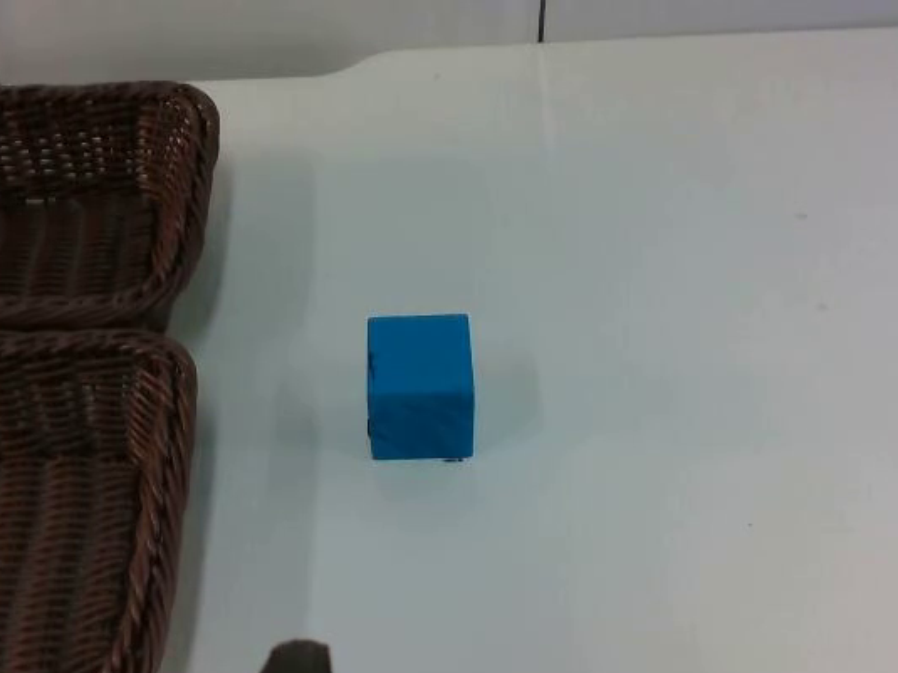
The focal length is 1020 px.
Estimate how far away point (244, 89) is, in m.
0.707
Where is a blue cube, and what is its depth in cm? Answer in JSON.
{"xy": [422, 385], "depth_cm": 45.3}
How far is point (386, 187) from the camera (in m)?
0.625
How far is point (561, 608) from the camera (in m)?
0.430
